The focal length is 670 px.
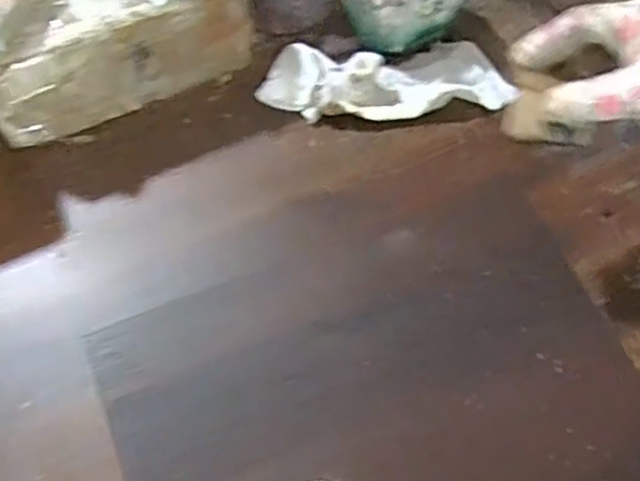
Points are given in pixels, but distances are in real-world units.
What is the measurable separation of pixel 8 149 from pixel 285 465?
0.372 meters

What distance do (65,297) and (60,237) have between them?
54mm

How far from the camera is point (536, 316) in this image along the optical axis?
38.9 centimetres

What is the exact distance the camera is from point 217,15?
1.782 ft

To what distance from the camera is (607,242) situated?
536mm

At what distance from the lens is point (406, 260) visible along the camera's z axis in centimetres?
42.7

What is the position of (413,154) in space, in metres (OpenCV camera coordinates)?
(0.080, -0.073, 0.569)

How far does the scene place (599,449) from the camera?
359 mm

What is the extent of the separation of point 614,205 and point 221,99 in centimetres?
35.1

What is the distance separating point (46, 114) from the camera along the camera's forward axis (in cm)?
53.9

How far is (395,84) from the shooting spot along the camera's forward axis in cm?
60.5

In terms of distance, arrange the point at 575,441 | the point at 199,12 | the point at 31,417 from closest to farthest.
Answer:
the point at 575,441, the point at 31,417, the point at 199,12

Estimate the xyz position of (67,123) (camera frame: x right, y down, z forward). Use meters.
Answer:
(-0.202, -0.094, 0.559)

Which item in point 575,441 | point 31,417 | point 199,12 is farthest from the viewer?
point 199,12

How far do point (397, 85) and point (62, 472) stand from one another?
40.7 cm

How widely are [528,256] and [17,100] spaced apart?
38.8cm

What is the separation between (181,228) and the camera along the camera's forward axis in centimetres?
54.8

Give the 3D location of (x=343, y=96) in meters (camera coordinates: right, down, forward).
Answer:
(0.020, -0.124, 0.581)

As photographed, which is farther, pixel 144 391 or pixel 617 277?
pixel 617 277

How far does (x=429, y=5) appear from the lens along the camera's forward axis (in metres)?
0.570

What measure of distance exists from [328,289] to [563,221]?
0.756 ft

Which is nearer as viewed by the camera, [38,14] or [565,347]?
[565,347]

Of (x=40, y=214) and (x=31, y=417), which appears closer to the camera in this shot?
(x=31, y=417)
